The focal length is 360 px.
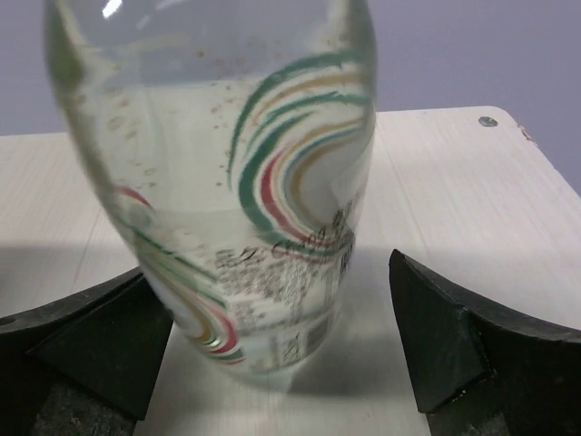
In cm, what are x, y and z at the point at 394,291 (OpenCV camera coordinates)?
(3.8, 3.0, 14.2)

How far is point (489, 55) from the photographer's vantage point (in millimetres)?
307

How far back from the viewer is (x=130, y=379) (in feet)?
0.343

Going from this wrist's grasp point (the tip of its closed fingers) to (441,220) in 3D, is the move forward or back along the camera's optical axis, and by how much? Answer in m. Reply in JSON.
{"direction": "forward", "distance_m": 0.036}

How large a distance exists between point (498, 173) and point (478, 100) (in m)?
0.167

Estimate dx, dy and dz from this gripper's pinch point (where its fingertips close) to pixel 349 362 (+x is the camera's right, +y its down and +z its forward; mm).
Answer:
(25, 38, -11)

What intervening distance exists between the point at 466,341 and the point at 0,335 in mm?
91

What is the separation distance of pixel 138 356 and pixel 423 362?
0.087 m

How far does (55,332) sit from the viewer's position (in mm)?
73

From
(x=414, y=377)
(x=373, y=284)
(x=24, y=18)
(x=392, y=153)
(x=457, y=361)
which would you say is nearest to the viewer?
(x=457, y=361)

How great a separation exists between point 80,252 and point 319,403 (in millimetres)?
132

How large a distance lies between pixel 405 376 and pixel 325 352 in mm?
31

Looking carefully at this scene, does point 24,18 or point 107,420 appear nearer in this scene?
point 107,420

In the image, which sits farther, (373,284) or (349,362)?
(373,284)

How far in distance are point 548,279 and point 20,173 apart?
289 mm

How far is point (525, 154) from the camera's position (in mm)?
218

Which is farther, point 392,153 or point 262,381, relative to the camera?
point 392,153

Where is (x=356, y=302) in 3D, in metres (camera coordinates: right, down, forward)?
(0.025, 0.038, 0.155)

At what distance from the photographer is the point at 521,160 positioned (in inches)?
8.47

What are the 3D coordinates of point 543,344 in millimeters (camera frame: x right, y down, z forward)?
(38, 20, 54)

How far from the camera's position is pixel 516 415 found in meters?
0.064

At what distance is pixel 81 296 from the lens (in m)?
0.095

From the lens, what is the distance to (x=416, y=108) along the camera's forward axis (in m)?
0.345

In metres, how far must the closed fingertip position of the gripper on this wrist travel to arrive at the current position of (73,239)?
0.111

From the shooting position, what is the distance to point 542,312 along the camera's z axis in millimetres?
150

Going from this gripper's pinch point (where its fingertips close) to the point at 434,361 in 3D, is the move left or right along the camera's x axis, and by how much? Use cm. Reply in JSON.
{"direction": "right", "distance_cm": 4.3}

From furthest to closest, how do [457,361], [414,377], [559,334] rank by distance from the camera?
1. [414,377]
2. [457,361]
3. [559,334]
